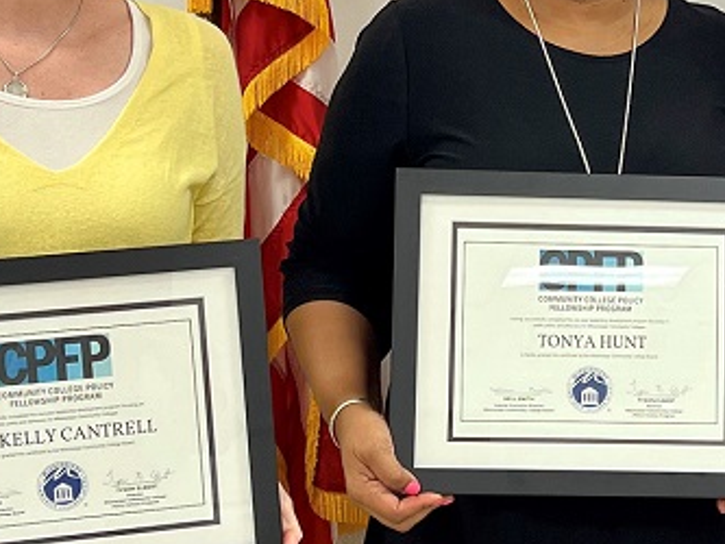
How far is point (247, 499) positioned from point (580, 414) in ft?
1.27

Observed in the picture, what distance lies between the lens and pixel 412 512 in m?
1.66

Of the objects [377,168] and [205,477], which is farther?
[377,168]

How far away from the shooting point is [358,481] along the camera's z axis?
172 cm

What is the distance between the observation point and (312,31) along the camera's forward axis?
89.2 inches

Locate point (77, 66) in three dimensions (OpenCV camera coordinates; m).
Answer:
(-0.32, -0.23, 1.60)

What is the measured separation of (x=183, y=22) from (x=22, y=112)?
0.25 metres

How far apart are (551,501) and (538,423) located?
180 millimetres

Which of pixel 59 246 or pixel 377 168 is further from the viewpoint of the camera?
pixel 377 168

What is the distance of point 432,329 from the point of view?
64.0 inches

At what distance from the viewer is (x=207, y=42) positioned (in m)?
1.70

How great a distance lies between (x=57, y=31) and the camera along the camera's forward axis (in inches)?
63.7

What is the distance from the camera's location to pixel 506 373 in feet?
5.30

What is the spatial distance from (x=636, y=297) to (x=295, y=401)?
0.84m

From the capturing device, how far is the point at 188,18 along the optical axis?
1.71 metres

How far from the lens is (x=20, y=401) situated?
1498mm

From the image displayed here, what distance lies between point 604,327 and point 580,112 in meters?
0.31

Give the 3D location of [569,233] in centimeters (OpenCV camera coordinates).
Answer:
(24, -4, 160)

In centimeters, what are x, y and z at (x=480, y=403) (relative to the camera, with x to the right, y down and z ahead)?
(14, 15, 162)

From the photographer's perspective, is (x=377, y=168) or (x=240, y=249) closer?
(x=240, y=249)

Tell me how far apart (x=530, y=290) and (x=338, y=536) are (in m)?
1.11
